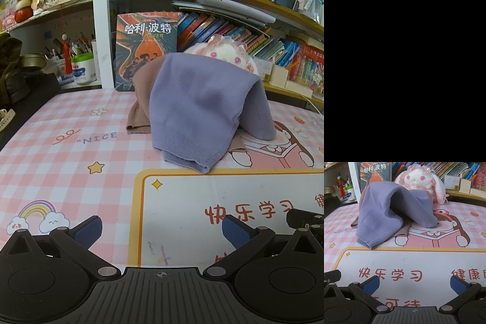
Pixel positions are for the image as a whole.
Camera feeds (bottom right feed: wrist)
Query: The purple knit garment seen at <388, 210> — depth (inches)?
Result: 9.5 in
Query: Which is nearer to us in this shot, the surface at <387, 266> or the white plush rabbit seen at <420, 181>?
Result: the surface at <387, 266>
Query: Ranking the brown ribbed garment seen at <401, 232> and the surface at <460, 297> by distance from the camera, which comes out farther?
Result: the brown ribbed garment seen at <401, 232>
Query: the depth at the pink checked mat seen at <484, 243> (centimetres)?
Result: 24.7 cm
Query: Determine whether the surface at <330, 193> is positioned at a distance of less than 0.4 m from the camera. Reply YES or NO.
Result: NO
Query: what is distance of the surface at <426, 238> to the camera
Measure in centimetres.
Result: 28.1 cm
